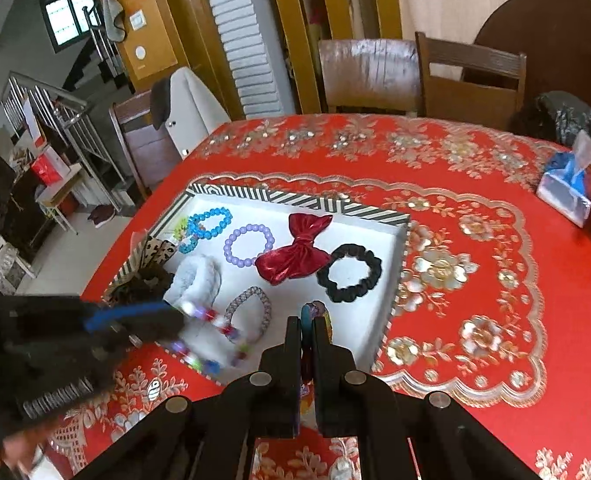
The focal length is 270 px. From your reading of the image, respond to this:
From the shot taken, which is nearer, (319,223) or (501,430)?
(501,430)

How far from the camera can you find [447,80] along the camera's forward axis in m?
0.638

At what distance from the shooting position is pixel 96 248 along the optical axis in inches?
68.34

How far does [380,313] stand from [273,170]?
30.1cm

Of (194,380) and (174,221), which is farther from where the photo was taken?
(174,221)

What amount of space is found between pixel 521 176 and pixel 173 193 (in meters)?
0.635

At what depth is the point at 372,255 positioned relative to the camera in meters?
0.278

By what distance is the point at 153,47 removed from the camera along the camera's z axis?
32.41 inches

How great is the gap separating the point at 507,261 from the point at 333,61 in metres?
0.875

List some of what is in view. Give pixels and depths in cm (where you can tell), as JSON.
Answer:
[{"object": "red bow", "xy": [297, 252], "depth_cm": 28.9}, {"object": "tissue pack", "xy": [566, 195]}, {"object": "multicoloured bead bracelet", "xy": [209, 335]}, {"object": "black scrunchie", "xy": [352, 272], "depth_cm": 28.0}, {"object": "striped-rim white tray", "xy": [400, 261], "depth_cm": 25.5}]

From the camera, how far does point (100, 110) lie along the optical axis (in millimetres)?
2274

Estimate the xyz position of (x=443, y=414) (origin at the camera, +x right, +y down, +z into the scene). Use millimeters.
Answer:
(42, 48, 55)

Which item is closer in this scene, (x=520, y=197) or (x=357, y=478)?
(x=357, y=478)

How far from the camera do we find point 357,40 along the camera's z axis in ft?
2.366

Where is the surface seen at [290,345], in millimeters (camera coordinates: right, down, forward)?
(-2, 41, 99)

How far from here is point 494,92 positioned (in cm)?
60.0

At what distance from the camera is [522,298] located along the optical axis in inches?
8.38

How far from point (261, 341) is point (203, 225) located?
20.8 centimetres
